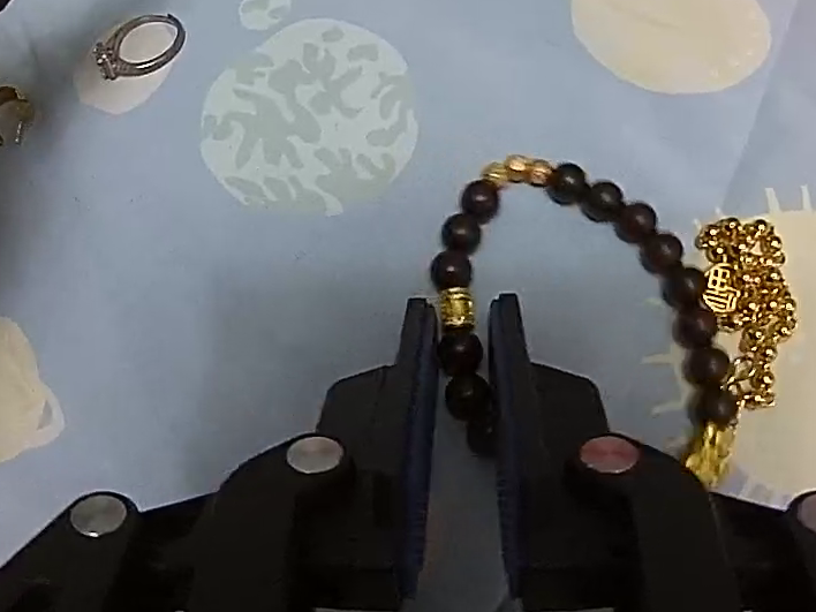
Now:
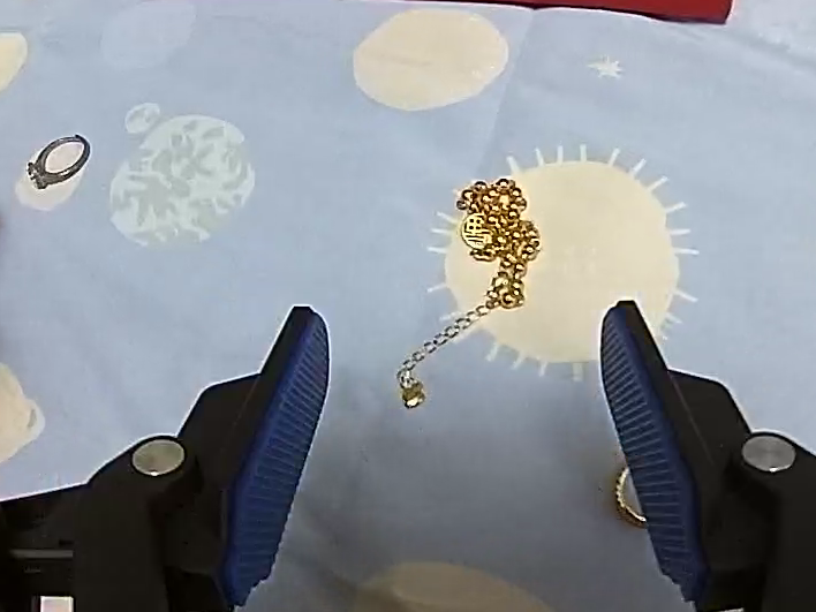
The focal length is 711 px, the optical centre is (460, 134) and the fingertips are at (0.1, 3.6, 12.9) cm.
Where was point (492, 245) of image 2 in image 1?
[738, 312]
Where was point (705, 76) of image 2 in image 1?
out of view
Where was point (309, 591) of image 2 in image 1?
out of view
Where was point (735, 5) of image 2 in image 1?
out of view
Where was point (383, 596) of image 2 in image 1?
out of view
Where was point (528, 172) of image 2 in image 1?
[790, 216]
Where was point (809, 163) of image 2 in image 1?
out of view
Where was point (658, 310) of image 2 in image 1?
out of view
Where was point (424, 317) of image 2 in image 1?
[634, 400]
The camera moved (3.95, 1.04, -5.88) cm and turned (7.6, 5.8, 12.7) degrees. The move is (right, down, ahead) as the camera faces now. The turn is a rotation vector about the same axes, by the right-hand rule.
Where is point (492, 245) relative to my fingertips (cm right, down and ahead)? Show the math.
Match in image 1: (738, 312)
Lens distortion: too large to triangulate
Depth ≈ 18.3 cm
Right of the camera = (x - centre x) × depth / focal length = (492 - 460) × 18.3 / 711 = 0.8 cm
Down from the camera = (y - centre y) × depth / focal length = (245 - 134) × 18.3 / 711 = 2.9 cm
From the fingertips = (right, down, depth) - fingertips = (0.8, 2.9, 18.3) - (0.1, 3.6, 12.9) = (0.7, -0.7, 5.4) cm
Between the fingers? no
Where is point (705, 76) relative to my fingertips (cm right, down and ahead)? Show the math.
Match in image 1: out of view, so can't triangulate
Depth ≈ 21.4 cm
Right of the camera ≈ 7.7 cm
Down from the camera ≈ -1.8 cm
From the fingertips = (right, down, depth) - fingertips = (7.7, -1.8, 21.4) - (0.1, 3.6, 12.9) = (7.6, -5.4, 8.5) cm
Between the fingers? no
